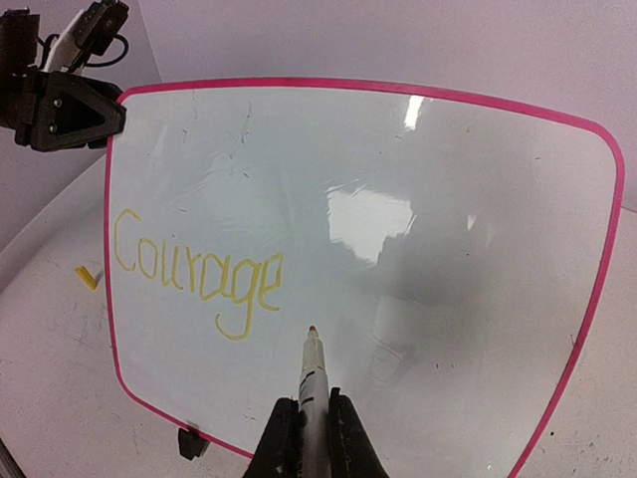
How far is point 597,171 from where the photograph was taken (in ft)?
0.438

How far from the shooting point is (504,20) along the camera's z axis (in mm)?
375

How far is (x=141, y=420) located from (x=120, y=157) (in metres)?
0.258

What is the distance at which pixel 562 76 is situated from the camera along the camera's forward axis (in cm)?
38.0

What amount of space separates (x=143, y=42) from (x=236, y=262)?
0.838 meters

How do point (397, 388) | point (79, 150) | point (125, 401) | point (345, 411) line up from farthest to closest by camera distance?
point (79, 150) → point (125, 401) → point (397, 388) → point (345, 411)

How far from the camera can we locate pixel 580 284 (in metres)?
0.151

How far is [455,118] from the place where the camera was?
15.1 centimetres

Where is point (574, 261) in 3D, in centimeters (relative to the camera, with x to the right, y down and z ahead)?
(14.4, 1.1, 14.9)

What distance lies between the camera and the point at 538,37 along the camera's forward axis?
0.362 m

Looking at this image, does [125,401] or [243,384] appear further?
[125,401]

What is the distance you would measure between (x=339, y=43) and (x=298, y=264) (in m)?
0.500

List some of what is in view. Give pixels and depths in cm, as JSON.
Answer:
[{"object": "marker", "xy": [313, 363], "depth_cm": 11.4}]

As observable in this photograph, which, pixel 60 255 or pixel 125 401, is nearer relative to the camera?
pixel 125 401

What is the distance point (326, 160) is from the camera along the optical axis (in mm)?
175

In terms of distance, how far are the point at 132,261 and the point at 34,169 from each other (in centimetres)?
56.7

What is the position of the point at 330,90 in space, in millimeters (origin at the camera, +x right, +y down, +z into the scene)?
(10, -77, 165)

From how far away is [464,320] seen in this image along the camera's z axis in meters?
0.175
